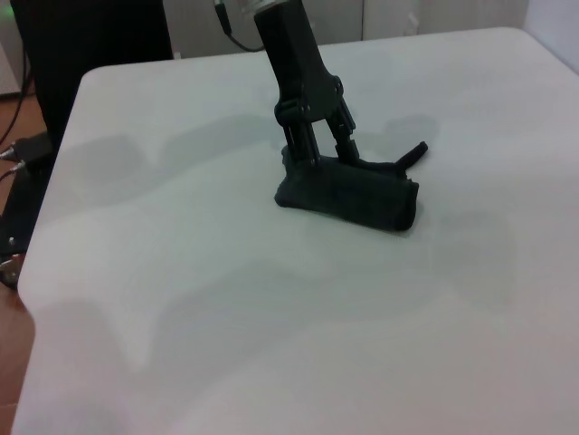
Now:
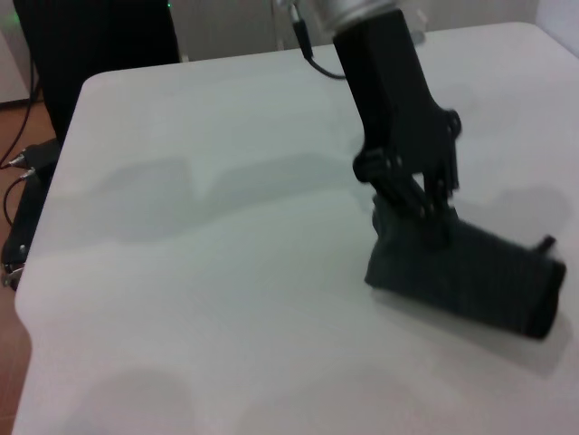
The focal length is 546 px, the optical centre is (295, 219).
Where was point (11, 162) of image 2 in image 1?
[1, 155]
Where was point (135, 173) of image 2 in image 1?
[134, 165]
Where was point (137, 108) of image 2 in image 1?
[136, 102]
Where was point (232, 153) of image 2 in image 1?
[229, 148]
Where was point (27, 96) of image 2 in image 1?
[18, 89]
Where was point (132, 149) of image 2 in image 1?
[131, 142]
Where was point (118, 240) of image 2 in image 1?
[117, 228]
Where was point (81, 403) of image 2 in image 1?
[82, 382]
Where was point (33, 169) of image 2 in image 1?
[22, 161]
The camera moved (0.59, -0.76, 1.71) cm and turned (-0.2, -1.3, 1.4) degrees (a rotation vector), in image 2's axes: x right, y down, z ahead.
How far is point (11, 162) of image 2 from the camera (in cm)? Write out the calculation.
Match in image 1: (1, 155)
Lens distortion: small
Corrected for the turn = (1, 155) rotated by (0.2, 1.3, -1.4) degrees = (15, 161)
Parallax in x = 15 - 11 = 4 px, too small to triangulate
Depth ≈ 177.7 cm
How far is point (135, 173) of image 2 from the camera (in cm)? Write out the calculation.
Match in image 1: (134, 165)
Lens distortion: small
Corrected for the turn = (134, 165) rotated by (0.2, 1.3, -1.4) degrees = (146, 167)
Parallax in x = 146 - 135 = 11 px
Pixels from centre = 146 - 295 = -149 px
Depth = (focal length · move right - pixels from centre · move ahead) / parallax = (546 · 0.59 - (-149) · 1.71) / 11 = (322.14 - (-254.79)) / 11 = 576.93 / 11 = 52.4 cm
